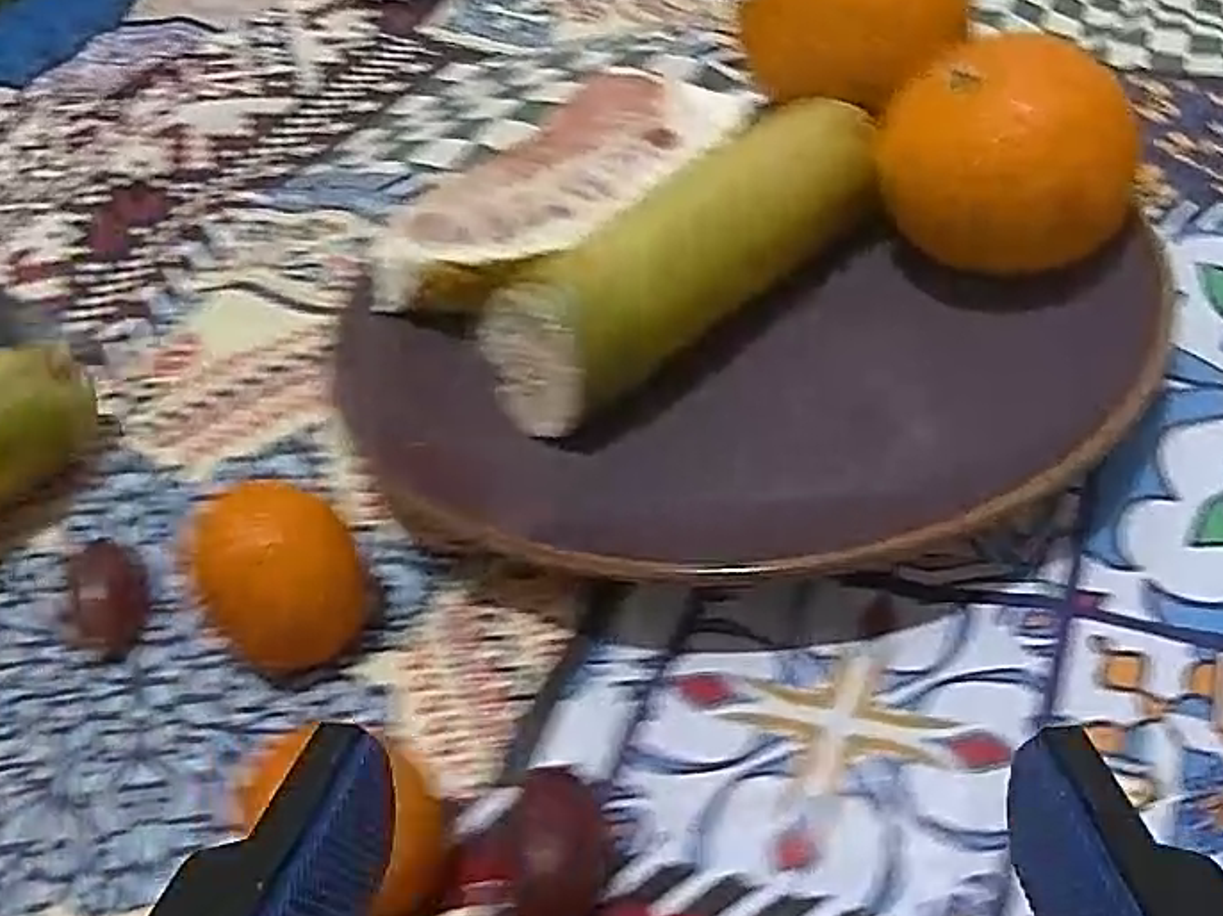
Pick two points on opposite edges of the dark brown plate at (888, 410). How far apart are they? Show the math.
True span ≈ 16.2 cm
Edge pixels: (361, 455), (1162, 369)
Span in pixels = √((1162 - 361)² + (455 - 369)²) = 806 px
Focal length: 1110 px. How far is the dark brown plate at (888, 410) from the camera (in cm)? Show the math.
Depth = focal length × true span / span in pixels = 1110 × 16.2 / 806 = 22.3 cm
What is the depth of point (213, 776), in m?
0.19
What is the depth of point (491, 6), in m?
0.42
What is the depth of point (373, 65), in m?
0.38
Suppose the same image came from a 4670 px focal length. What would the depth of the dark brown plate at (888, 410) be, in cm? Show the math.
Depth = focal length × true span / span in pixels = 4670 × 16.2 / 806 = 93.9 cm
